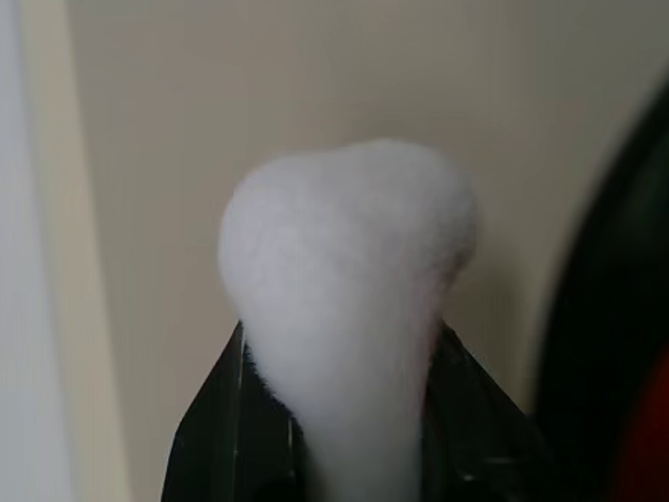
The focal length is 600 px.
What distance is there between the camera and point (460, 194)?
0.091m

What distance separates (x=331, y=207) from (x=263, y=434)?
2.5cm

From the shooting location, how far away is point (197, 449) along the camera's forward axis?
0.059 metres

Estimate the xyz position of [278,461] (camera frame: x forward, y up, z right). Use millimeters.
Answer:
(56, -20, -5)

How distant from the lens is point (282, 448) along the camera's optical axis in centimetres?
5.8

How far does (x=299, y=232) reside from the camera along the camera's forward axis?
0.064 metres

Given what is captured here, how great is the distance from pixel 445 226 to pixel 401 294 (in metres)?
0.016

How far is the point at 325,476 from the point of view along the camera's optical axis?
0.204ft

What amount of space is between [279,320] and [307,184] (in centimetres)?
1.7

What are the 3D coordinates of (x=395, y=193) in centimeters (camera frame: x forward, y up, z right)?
(7.3, 0.7, 0.7)

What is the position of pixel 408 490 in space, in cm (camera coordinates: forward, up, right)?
(6.3, -2.5, 0.8)

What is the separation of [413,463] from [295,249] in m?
0.026

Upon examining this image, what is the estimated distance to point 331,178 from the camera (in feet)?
0.239

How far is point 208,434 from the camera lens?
0.195 feet

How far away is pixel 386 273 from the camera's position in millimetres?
66

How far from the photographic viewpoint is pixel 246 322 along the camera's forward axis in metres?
0.068

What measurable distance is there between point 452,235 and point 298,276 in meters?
0.027

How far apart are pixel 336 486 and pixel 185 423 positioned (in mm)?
17
